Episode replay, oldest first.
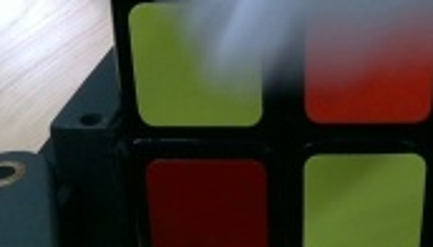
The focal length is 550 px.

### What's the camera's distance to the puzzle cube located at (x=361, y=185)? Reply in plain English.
From where the picture was taken, the puzzle cube located at (x=361, y=185) is about 7.2 cm away.

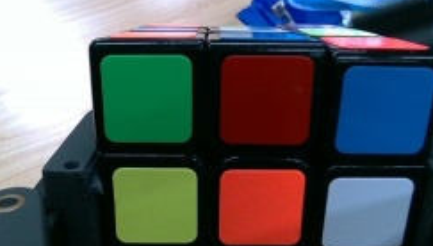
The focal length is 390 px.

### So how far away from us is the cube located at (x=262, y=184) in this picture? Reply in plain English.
The image puts the cube located at (x=262, y=184) at a depth of 7.4 cm.

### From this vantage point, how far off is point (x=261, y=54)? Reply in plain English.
Seen from the camera, point (x=261, y=54) lies at a depth of 7.0 cm.

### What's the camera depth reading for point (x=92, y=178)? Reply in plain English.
Looking through the camera, point (x=92, y=178) is about 7.4 cm away.

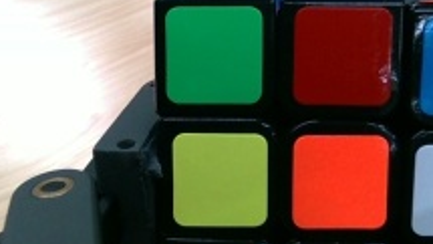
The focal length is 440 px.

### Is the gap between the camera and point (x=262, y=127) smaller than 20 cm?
yep

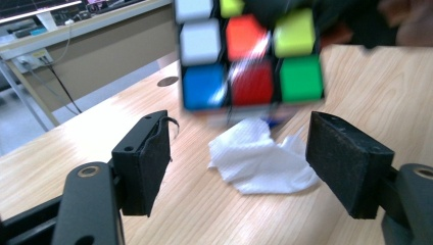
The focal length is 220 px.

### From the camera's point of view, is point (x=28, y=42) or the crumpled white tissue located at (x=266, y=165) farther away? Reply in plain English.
Between the crumpled white tissue located at (x=266, y=165) and point (x=28, y=42), the greater distance from the camera belongs to point (x=28, y=42).

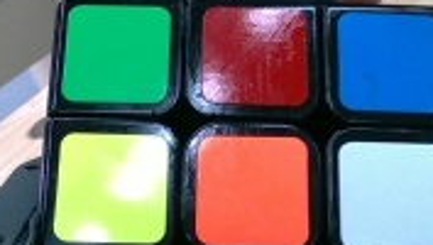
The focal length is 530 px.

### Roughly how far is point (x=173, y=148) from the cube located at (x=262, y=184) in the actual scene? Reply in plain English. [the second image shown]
Point (x=173, y=148) and the cube located at (x=262, y=184) are 1.8 cm apart.

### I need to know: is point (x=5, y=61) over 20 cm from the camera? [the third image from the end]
yep

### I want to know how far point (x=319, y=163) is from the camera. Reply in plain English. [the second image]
From where the picture was taken, point (x=319, y=163) is about 7.4 cm away.

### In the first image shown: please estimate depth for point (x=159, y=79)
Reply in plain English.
The estimated depth of point (x=159, y=79) from the camera is 7.2 cm.

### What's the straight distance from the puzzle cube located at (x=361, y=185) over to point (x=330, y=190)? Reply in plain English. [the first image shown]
The distance from the puzzle cube located at (x=361, y=185) to point (x=330, y=190) is 0.4 cm.

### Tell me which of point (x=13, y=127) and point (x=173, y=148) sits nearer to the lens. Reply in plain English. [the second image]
Depth-wise, of point (x=13, y=127) and point (x=173, y=148), the nearer is point (x=173, y=148).

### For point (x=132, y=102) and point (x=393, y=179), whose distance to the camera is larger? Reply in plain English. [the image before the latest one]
Of point (x=132, y=102) and point (x=393, y=179), the camera is farther from point (x=132, y=102).

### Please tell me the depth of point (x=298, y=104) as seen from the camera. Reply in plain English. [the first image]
Point (x=298, y=104) lies at roughly 7.0 cm from the camera.

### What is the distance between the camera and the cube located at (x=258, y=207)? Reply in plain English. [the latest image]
The cube located at (x=258, y=207) lies at roughly 7.7 cm from the camera.

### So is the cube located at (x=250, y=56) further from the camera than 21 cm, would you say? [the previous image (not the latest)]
nope

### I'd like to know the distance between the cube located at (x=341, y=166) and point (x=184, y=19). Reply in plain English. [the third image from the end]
The segment joining the cube located at (x=341, y=166) and point (x=184, y=19) has a length of 3.6 cm.

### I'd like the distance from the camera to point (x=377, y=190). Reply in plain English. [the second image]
The estimated depth of point (x=377, y=190) from the camera is 7.5 cm.

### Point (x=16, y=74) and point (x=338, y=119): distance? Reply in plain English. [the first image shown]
Taking depth into account, point (x=16, y=74) and point (x=338, y=119) are 19.9 cm apart.

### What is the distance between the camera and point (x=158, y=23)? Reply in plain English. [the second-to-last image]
The camera is separated from point (x=158, y=23) by 168.4 cm.

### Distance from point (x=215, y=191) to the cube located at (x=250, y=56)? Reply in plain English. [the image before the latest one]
distance from the cube located at (x=250, y=56) to point (x=215, y=191) is roughly 16.8 cm

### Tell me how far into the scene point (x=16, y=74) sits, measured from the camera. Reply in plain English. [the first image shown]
Seen from the camera, point (x=16, y=74) lies at a depth of 24.0 cm.

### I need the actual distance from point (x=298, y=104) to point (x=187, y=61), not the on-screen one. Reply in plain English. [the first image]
The real-world distance between point (x=298, y=104) and point (x=187, y=61) is approximately 1.5 cm.

